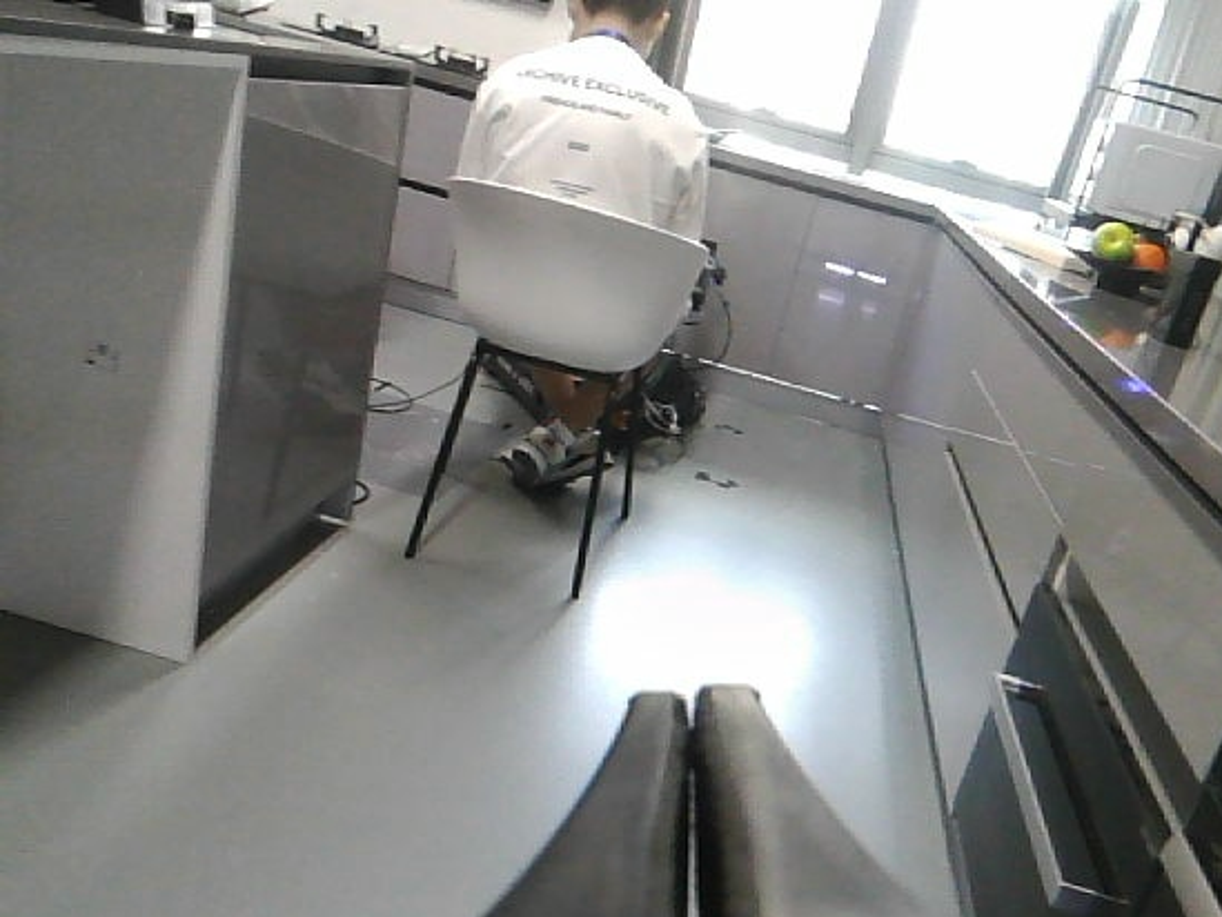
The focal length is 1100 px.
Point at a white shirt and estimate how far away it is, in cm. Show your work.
Position in the image: (575, 121)
Edges: (482, 91), (707, 153)
Size in pixels = √((707 - 482)² + (153 - 91)²) = 233 px
Physical size ≈ 43.8 cm
Distance = focal length · physical size / size in pixels = 1100 · 43.8 / 233 = 206.8 cm
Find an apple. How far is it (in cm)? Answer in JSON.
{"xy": [1116, 239], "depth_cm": 220.3}
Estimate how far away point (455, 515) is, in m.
2.48
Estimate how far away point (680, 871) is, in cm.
8.7
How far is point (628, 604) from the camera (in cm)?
227.8
